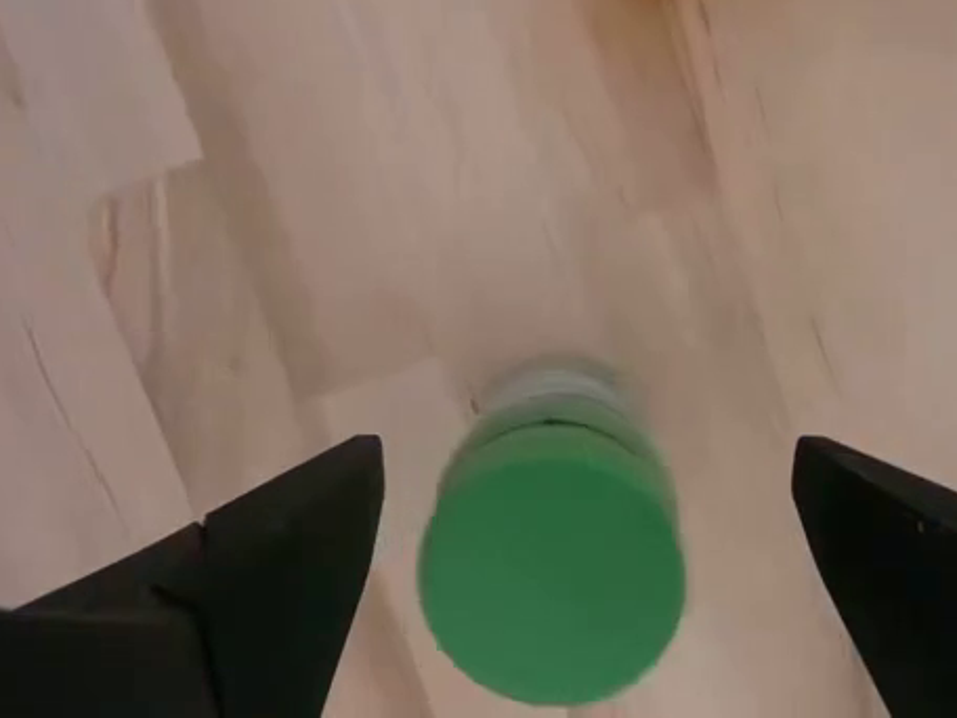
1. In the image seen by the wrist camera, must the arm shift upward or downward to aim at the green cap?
Head down to aim at the green cap.
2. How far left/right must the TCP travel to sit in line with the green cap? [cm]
Maybe 0.7 centimeters left.
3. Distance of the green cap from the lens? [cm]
Roughly 10.4 centimeters from the viewpoint.
